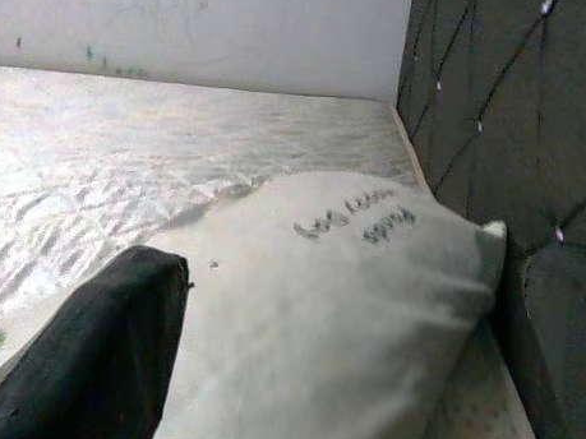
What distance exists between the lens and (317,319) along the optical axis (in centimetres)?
36.8

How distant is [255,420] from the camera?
29.9cm

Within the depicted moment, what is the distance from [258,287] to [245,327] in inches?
1.63

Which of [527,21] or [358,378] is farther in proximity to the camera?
[527,21]

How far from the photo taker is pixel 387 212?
1.632ft

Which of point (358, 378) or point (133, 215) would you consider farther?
point (133, 215)

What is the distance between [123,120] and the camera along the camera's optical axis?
1.116m

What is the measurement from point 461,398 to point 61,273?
0.487 metres

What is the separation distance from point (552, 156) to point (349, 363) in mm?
296

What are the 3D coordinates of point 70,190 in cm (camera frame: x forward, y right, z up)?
(83.5, -34.8, 4.5)

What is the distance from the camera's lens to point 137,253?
0.298 ft

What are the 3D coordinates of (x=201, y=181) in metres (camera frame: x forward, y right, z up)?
(0.891, -0.154, 0.063)

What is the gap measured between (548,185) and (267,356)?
1.076 feet

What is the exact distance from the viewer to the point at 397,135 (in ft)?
3.732

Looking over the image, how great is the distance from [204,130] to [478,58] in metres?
0.585

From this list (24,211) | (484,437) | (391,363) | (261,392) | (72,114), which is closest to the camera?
(261,392)

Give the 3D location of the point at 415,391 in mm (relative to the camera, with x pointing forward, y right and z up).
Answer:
(373, 90, -126)

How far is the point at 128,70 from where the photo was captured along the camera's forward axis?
55.21 inches

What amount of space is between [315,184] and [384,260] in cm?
16.9

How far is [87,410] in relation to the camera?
2.50 inches

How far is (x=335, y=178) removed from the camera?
59.8 centimetres

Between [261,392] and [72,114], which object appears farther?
[72,114]

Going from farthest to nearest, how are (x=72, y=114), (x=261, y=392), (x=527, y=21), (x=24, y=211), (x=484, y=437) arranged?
(x=72, y=114), (x=24, y=211), (x=527, y=21), (x=484, y=437), (x=261, y=392)
